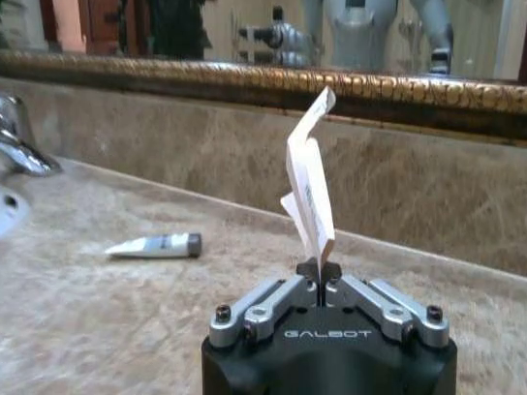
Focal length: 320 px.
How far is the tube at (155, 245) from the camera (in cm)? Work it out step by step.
True size ≈ 12.0 cm
Edge pixels: (108, 248), (201, 244)
Apparent size = √((201 − 108)² + (248 − 244)²) = 93 px
Depth = focal length × true size / apparent size = 320 × 12.0 / 93 = 41.3 cm
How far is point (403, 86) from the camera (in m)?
0.397
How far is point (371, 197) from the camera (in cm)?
45.1
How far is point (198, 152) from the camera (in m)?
0.560
